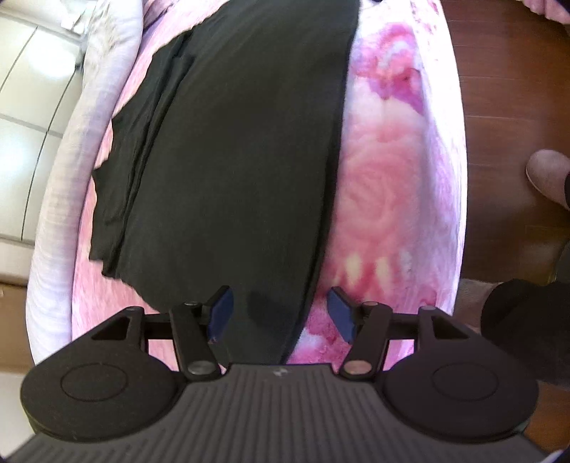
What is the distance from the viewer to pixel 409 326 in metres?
0.086

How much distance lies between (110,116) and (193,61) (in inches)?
22.56

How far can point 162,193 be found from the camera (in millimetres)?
267

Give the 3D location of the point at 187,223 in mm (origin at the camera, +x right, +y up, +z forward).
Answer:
(-80, 9, 221)

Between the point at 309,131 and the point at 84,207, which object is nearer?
the point at 309,131

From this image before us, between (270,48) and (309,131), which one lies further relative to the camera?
(270,48)

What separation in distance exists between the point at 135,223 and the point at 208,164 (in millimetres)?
153

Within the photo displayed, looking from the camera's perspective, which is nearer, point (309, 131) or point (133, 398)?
point (133, 398)

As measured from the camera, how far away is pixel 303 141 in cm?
16.2

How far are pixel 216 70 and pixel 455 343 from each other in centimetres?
31.8

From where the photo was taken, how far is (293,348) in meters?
0.147

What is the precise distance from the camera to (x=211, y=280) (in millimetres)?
191

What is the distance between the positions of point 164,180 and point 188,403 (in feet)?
0.871

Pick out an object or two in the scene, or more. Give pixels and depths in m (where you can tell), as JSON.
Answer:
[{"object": "pale striped quilt", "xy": [65, 188], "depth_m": 0.610}, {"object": "black long-sleeved shirt", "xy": [235, 150], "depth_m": 0.203}, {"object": "pink rose-patterned blanket", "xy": [385, 185]}]

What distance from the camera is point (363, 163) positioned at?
13.8 centimetres

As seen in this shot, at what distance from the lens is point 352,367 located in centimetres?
6.1

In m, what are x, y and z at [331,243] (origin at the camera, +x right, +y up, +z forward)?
(0.028, -0.005, 0.144)

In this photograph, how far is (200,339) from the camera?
2.98 inches
